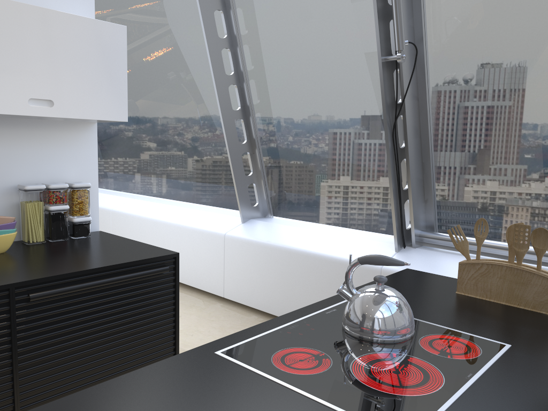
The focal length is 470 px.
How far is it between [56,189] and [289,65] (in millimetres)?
1991

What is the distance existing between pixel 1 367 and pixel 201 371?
1.14 metres

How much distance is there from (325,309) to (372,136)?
206 centimetres

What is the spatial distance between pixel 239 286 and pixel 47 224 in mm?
1846

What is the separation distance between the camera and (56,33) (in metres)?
2.32

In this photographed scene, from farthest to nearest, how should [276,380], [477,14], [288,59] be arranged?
[288,59]
[477,14]
[276,380]

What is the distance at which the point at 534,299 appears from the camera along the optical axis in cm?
167

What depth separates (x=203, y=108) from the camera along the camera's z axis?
456cm

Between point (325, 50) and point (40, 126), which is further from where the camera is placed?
point (325, 50)

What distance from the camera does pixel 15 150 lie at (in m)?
2.55

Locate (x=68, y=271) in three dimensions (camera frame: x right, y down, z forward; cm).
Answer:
(-88, 28, 203)

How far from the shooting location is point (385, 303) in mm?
1397

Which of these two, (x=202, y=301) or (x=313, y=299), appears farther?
(x=202, y=301)

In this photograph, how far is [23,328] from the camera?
1.89 m

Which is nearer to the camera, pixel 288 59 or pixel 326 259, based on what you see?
pixel 326 259

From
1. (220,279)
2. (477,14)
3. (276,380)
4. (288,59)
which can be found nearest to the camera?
(276,380)

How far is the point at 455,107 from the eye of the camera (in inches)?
117

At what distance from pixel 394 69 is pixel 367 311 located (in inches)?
79.1

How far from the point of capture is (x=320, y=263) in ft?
11.4

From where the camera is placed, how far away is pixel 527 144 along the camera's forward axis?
2.76m

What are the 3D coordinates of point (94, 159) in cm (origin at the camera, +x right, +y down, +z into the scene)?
(-109, -28, 289)

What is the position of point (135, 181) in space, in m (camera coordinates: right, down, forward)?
(-1.72, -0.30, 5.91)

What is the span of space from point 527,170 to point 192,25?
300cm
